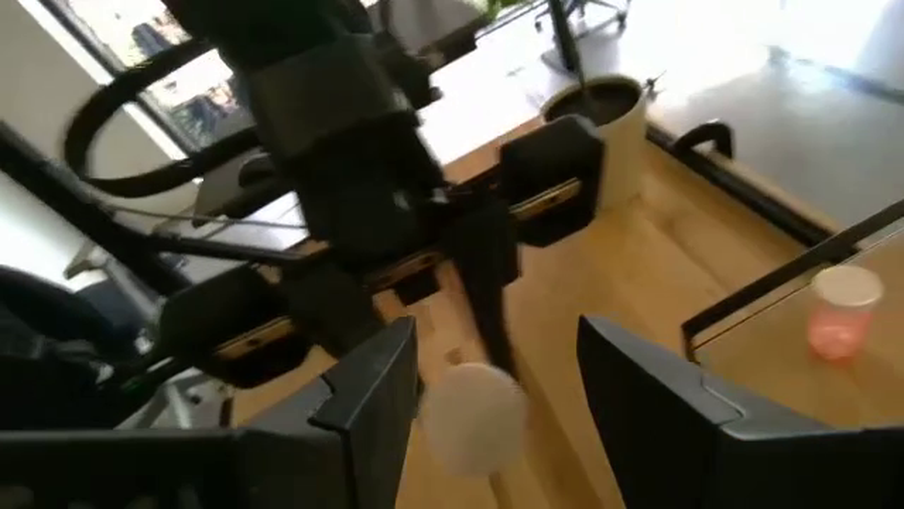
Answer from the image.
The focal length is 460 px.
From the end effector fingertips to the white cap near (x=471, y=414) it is 2.5 centimeters.
